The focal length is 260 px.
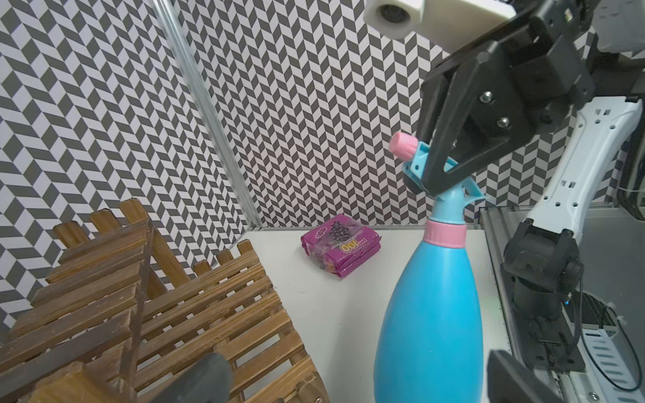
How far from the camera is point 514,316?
39.6 cm

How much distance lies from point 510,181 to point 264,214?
2.467 ft

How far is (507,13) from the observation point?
0.16 metres

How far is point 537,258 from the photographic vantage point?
33.5cm

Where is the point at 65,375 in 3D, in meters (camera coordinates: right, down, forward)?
(-0.143, 0.091, 0.153)

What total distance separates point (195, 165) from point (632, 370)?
0.94m

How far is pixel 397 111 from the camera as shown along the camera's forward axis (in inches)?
25.22

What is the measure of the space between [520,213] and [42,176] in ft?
3.12

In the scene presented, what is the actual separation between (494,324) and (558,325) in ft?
0.27

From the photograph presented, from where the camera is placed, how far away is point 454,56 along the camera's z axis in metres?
0.19

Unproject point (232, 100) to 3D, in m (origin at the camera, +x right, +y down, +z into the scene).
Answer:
(-0.258, -0.272, 0.786)

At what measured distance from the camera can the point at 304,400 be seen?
250mm

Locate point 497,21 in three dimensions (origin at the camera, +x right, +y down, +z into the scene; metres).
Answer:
(0.109, -0.105, 0.162)

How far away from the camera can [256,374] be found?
0.860ft

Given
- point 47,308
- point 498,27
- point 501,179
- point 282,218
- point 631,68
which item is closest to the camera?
point 498,27

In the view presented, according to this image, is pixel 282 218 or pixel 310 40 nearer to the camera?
pixel 310 40

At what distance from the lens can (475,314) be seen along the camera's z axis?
0.19m

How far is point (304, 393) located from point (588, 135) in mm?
465

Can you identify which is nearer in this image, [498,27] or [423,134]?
[498,27]

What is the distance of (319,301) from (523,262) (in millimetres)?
357

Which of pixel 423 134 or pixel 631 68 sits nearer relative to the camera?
pixel 423 134

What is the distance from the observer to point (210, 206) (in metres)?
0.83

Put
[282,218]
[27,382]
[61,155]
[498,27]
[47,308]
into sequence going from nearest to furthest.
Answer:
[498,27] → [27,382] → [47,308] → [61,155] → [282,218]
